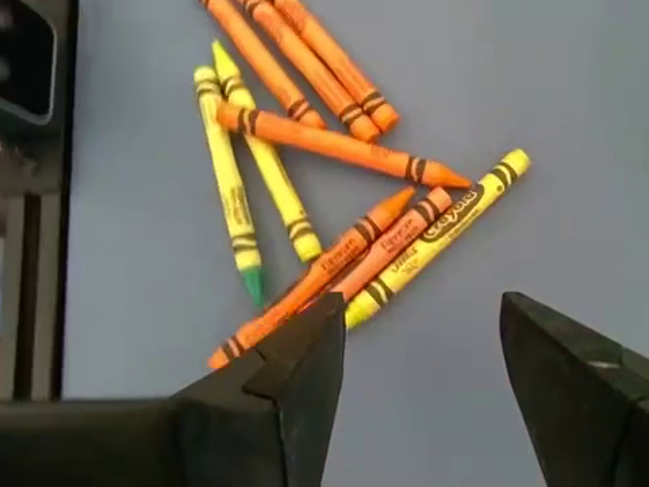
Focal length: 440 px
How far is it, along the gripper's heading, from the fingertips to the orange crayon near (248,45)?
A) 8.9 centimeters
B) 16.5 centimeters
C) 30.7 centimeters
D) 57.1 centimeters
A

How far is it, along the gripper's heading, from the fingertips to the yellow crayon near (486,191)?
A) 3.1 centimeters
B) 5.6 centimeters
B

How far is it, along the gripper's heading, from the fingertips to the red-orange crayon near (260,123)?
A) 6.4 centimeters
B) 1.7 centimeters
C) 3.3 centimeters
A

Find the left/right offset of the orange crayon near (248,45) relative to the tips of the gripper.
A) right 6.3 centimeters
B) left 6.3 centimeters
B

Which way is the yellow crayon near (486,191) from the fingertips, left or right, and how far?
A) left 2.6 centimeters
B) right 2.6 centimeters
B

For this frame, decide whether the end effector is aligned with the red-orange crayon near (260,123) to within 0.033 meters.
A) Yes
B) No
B

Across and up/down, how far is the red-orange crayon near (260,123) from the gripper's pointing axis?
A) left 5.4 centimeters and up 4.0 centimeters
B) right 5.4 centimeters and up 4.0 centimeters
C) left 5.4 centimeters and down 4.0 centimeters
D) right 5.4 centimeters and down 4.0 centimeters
A

